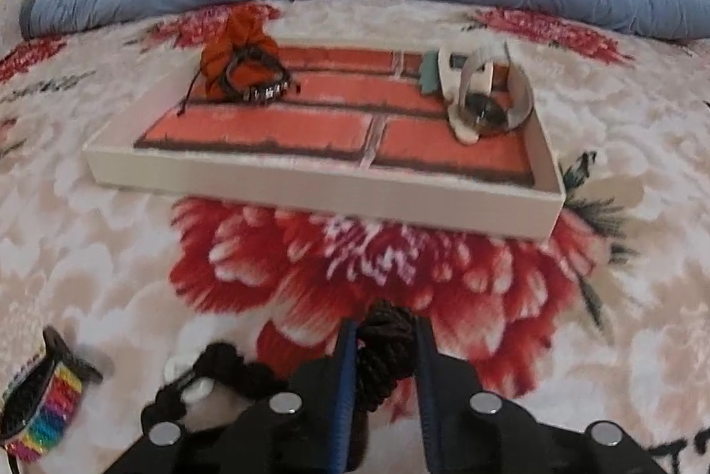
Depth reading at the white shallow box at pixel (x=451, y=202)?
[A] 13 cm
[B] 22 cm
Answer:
[B] 22 cm
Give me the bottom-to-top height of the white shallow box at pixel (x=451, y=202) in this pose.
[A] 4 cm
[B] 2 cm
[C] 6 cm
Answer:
[A] 4 cm
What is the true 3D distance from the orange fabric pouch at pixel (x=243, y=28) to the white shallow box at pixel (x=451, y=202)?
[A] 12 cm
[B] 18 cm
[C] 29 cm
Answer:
[C] 29 cm
